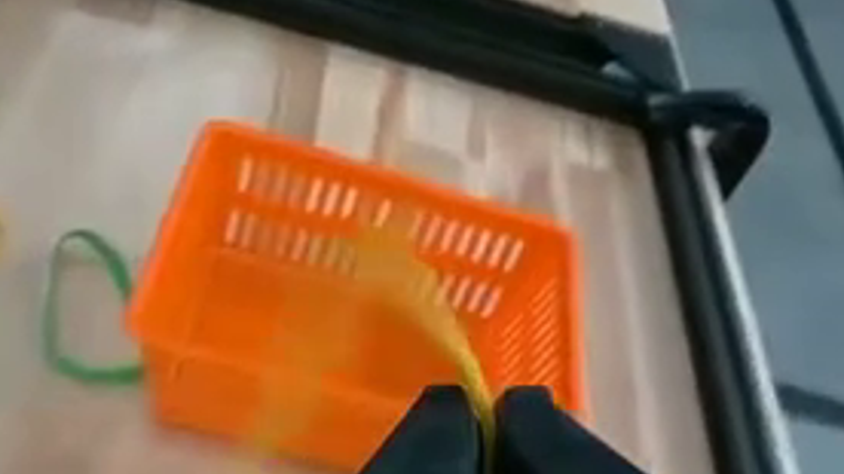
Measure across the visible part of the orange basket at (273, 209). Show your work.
Real size ≈ 15.0 cm
Opposite edges: (151, 258), (579, 384)
Size in the image = √((579 - 151)² + (384 - 258)²) = 446 px
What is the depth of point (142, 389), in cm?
35.6
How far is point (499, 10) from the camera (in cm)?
59.2
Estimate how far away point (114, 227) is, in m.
0.405
